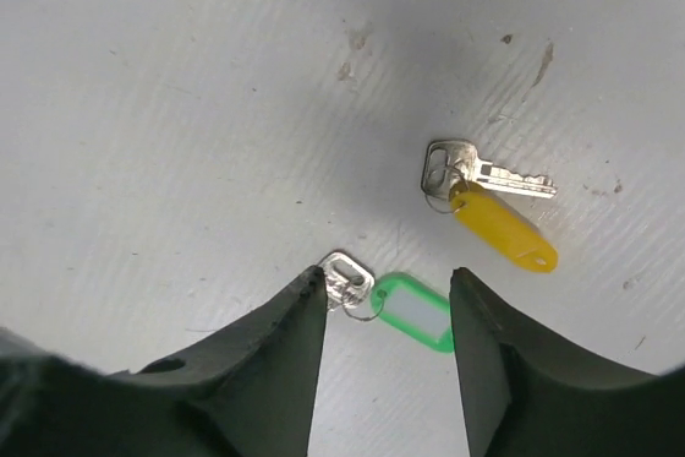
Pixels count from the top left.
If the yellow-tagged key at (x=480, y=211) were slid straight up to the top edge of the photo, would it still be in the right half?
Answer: yes
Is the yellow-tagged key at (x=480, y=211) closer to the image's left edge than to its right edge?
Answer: no
